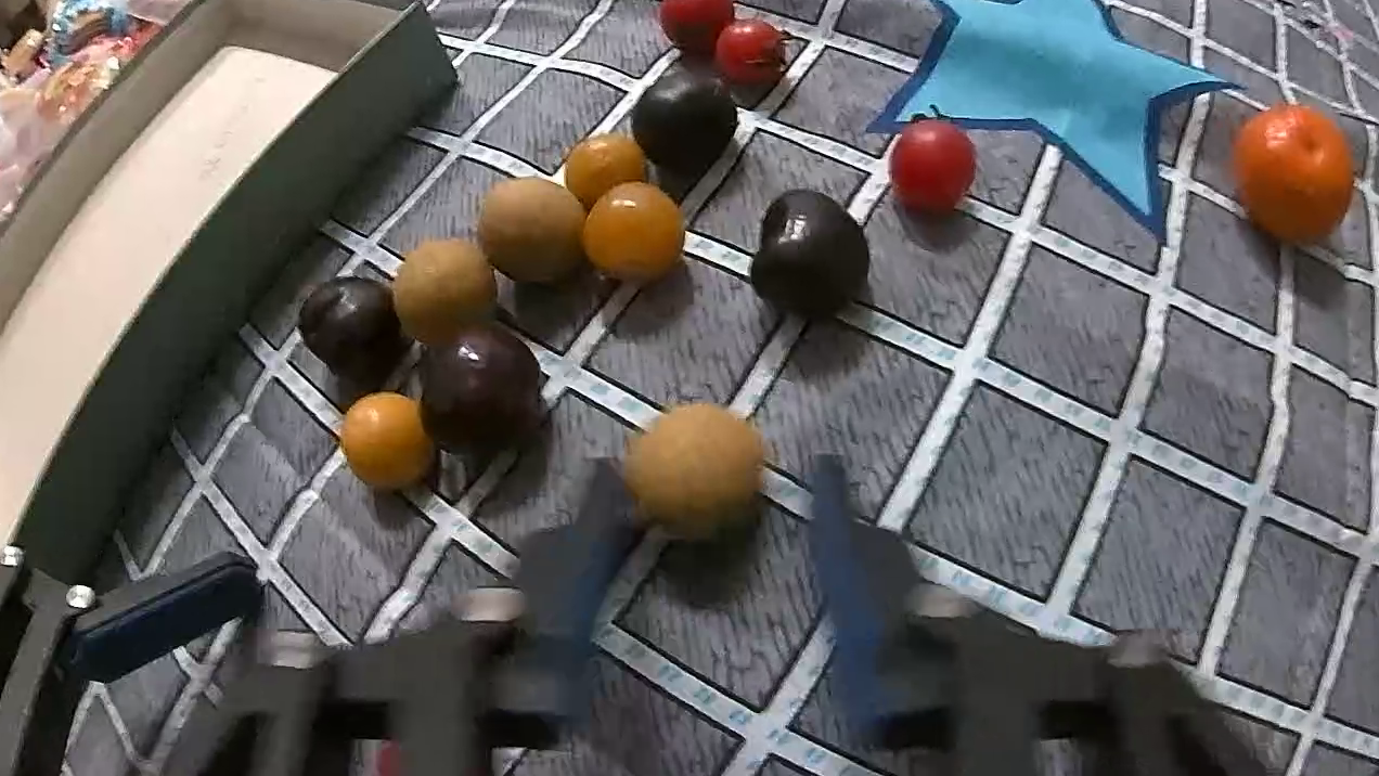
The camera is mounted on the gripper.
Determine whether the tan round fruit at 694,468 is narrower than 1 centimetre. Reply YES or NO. NO
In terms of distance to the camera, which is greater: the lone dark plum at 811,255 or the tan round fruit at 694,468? The lone dark plum
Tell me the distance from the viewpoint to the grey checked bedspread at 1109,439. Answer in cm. 12.2 centimetres
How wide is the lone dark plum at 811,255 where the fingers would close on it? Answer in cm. 2.4 centimetres
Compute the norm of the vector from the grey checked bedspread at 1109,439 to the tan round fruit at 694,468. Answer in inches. 3.5 inches
